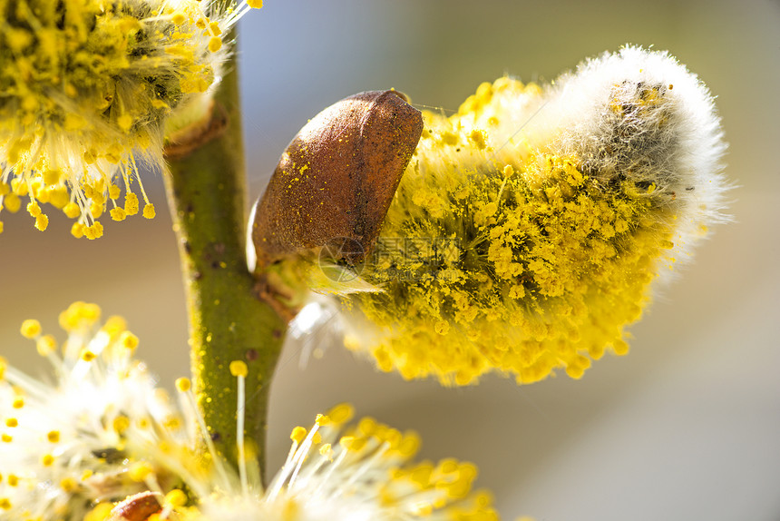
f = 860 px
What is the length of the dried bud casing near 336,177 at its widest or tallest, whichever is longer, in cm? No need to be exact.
1 centimetre
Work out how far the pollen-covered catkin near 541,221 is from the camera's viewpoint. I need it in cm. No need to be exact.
4 centimetres
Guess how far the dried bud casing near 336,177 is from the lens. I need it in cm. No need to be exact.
4 centimetres
